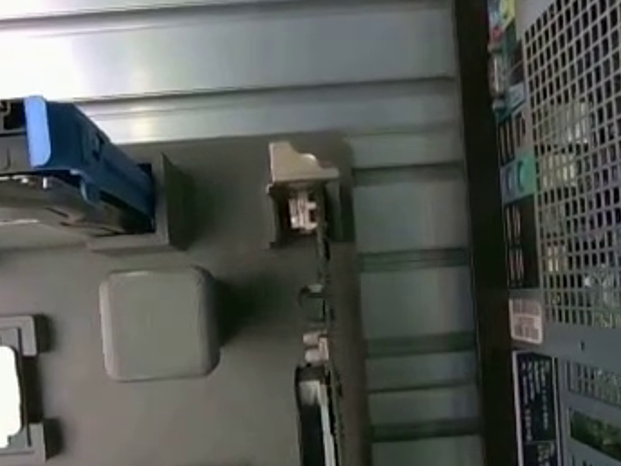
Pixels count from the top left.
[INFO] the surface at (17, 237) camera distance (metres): 0.264
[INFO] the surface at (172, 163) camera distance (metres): 0.326
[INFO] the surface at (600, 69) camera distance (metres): 0.222
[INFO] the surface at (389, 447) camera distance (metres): 0.322
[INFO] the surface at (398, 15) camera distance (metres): 0.336
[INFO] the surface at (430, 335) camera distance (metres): 0.326
